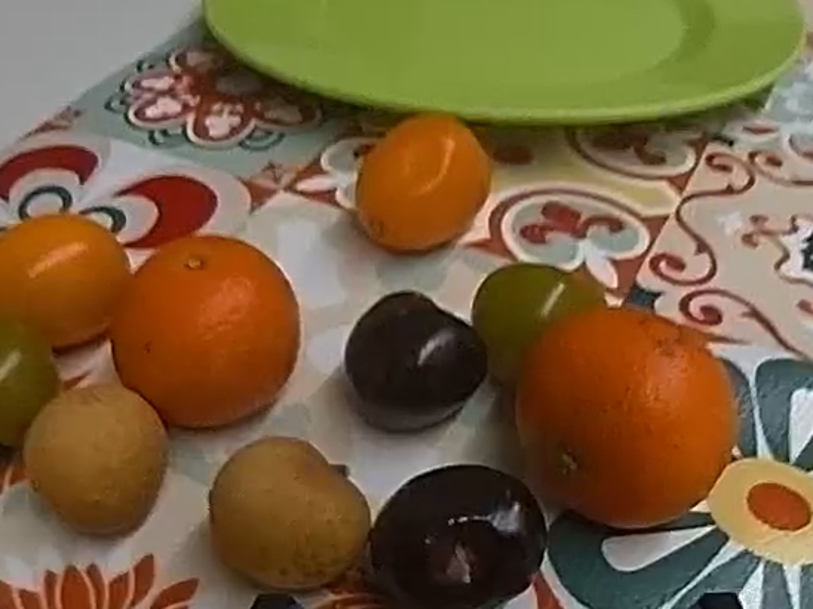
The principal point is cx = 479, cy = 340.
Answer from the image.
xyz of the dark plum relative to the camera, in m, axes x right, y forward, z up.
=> [-0.006, 0.148, -0.029]
